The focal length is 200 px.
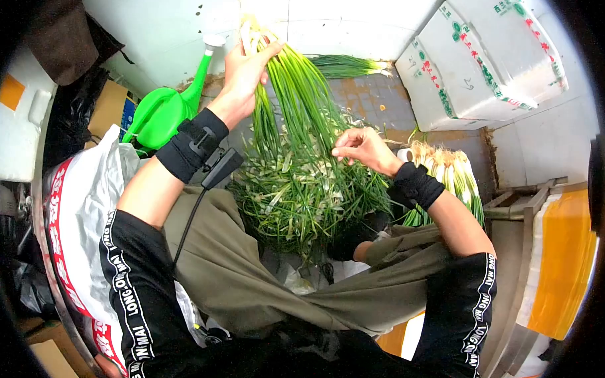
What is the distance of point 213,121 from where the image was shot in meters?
0.227

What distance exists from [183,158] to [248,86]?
0.125 meters

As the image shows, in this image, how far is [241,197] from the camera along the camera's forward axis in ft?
2.480

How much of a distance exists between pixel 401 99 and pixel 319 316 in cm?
99.2

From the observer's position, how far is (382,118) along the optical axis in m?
0.833

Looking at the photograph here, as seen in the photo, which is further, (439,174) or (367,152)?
(439,174)

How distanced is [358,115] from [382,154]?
0.546 metres

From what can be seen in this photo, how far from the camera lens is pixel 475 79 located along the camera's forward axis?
405 mm

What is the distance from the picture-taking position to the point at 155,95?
1.667ft

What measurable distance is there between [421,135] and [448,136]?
0.538ft

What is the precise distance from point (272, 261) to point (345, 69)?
911 millimetres

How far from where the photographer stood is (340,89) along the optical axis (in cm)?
83.0

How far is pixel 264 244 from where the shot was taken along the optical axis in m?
0.753

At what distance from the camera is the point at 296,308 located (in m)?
0.338

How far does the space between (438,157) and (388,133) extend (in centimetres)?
26.8

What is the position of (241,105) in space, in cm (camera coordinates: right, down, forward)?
(-8.1, -11.1, 24.5)

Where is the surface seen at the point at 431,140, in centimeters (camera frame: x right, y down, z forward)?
(67.0, -24.7, 87.9)

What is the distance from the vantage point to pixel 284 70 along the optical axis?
29.2 cm

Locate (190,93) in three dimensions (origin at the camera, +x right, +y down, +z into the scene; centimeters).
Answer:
(-40.0, -34.5, 59.4)
